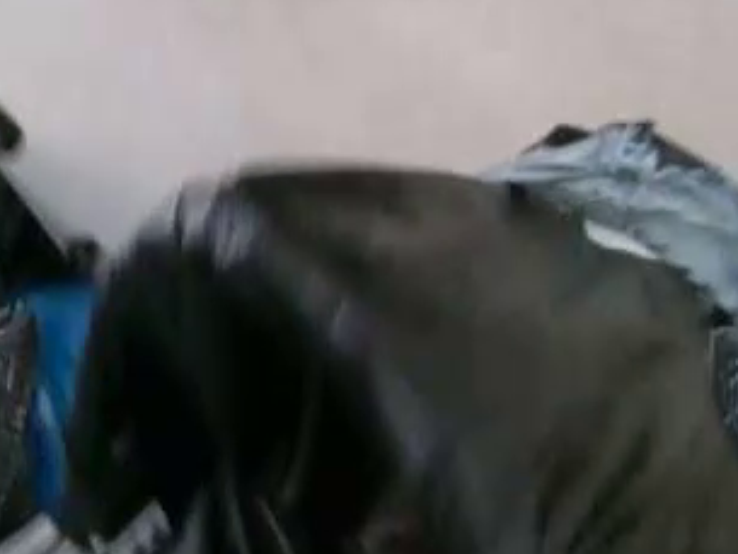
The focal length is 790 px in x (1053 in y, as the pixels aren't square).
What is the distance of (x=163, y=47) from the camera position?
0.670 meters

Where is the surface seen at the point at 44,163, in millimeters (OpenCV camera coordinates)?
(-355, -94, 822)

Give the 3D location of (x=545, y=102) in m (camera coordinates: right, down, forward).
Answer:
(0.126, -0.096, 0.603)

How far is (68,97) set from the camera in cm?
74.6

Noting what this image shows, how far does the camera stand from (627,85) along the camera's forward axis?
57.7cm

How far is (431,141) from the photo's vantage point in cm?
65.5

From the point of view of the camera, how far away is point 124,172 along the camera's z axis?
79.4 centimetres

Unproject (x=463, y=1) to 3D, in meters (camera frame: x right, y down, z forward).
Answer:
(0.063, -0.145, 0.570)

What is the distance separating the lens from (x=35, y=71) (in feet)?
2.413

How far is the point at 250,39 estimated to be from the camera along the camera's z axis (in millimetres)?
640

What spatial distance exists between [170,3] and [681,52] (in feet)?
1.258

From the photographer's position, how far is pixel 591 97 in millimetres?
592

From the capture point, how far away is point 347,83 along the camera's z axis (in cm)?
64.2
